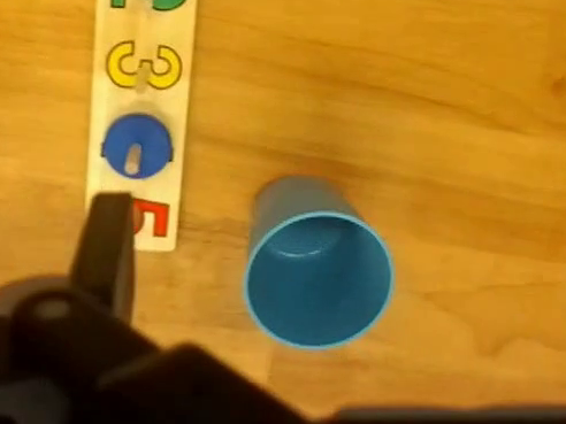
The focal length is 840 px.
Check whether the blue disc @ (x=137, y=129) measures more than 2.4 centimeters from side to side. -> Yep.
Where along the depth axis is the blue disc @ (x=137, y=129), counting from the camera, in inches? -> The blue disc @ (x=137, y=129) is at a depth of 19 inches.
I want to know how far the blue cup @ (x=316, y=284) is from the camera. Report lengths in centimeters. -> Looking through the camera, the blue cup @ (x=316, y=284) is about 50 centimeters away.
